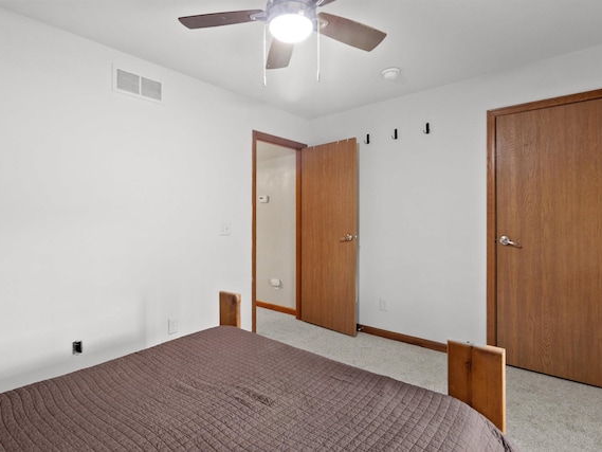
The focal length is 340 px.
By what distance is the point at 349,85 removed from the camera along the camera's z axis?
10.4ft

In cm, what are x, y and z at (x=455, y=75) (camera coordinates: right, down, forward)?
(132, -129, 298)

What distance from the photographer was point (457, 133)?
3144mm

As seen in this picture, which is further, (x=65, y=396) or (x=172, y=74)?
(x=172, y=74)

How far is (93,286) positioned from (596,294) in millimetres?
3568

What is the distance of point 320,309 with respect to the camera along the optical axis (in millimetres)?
3978

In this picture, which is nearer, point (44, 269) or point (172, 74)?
point (44, 269)

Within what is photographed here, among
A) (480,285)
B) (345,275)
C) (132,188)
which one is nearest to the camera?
(132,188)

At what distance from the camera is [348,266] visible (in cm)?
369

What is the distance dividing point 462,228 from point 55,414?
10.1 ft

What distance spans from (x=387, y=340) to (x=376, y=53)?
2.65 m

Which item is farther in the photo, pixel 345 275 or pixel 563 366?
pixel 345 275

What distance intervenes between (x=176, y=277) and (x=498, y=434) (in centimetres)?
239

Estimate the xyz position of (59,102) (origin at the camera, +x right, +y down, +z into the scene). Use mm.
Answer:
(-1556, -798, 2174)

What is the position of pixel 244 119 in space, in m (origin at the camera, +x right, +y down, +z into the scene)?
(-0.56, -1.06, 3.40)

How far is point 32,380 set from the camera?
2062 mm

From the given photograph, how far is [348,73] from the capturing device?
2908 mm

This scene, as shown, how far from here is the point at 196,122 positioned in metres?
2.97

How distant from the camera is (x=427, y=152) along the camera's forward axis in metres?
3.32

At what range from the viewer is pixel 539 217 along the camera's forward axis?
275 centimetres

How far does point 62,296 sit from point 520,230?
134 inches

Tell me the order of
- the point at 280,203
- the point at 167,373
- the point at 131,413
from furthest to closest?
the point at 280,203, the point at 167,373, the point at 131,413

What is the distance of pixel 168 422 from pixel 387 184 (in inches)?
119
